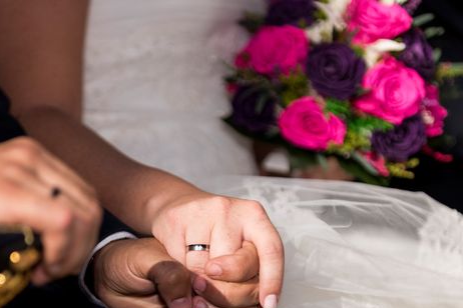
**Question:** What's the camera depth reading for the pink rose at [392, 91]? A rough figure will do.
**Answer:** 5 ft

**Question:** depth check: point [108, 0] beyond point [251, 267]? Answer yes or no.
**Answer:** yes

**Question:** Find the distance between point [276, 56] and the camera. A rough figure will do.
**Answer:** 5 ft

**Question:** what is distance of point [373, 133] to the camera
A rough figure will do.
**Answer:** 5 ft

